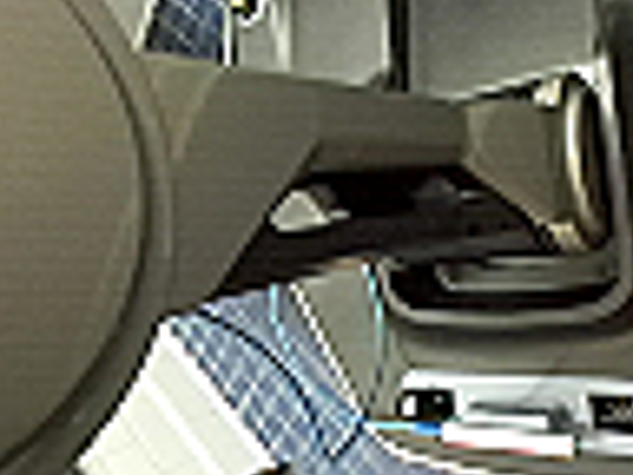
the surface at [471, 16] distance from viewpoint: 508 millimetres
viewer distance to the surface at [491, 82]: 487 millimetres
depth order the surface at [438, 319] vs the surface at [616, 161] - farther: the surface at [438, 319]
